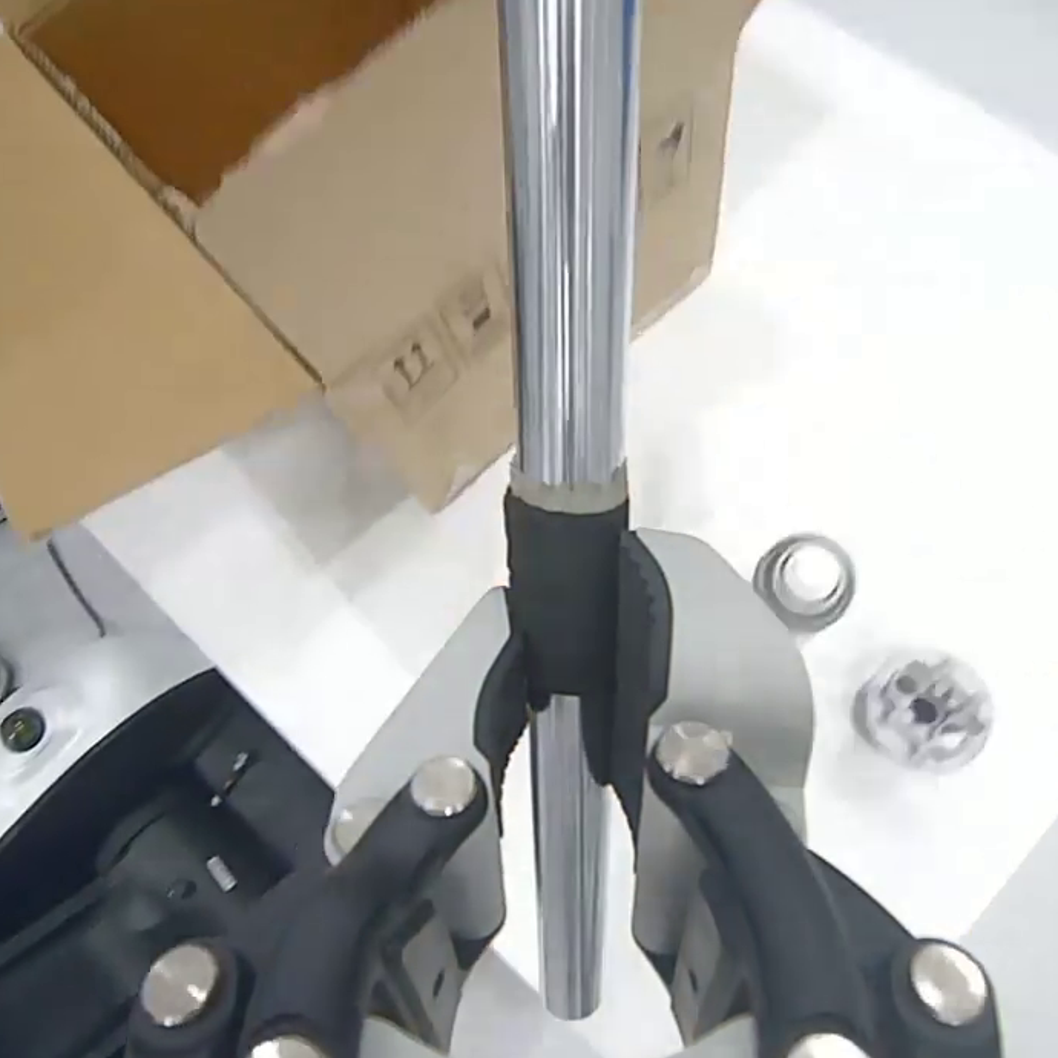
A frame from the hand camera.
How wide do my fingers need to spread to hold the round flanged fitting?
5.8 centimeters
Please tell me the depth of the small metal cup as seen from the camera.
32.1 centimeters
What distance separates the metal rod from the camera?
8.2 centimeters
